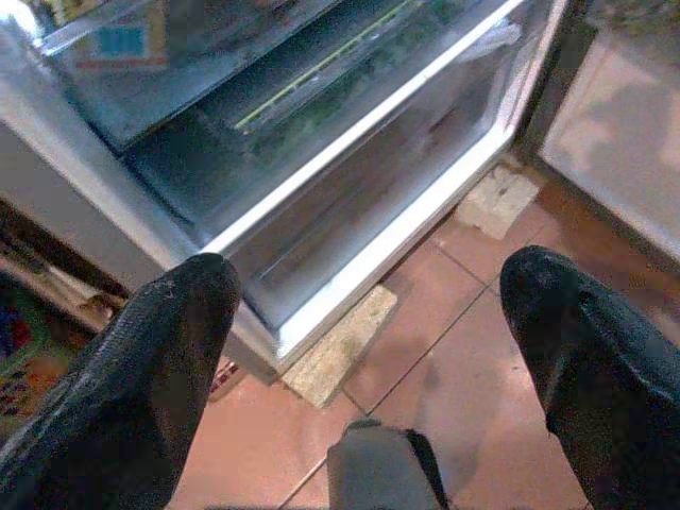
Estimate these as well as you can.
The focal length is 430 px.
Work out how far point (549,271) is from the camera's viewpoint.
8.5 centimeters.

Point (642,98) — depth?
50.4 centimeters.

Please identify which of point (458,285) and point (627,81) is nearest the camera.
Point (627,81).

Looking at this photo, what's the depth of point (629,403)?
6.0 centimeters.

